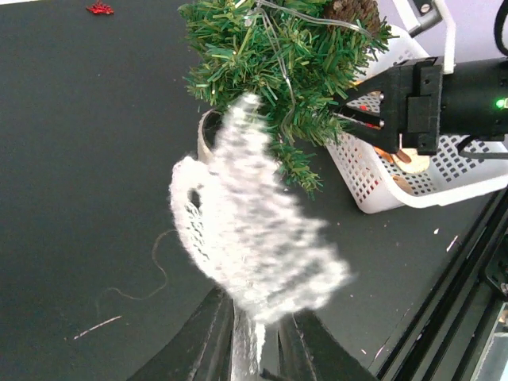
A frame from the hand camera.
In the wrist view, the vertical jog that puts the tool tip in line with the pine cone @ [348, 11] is 93 mm up.
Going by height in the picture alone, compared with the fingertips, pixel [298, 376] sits lower.
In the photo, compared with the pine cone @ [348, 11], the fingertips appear lower.
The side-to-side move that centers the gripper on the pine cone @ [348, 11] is 64 mm right.
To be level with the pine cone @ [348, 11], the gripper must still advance 186 mm.
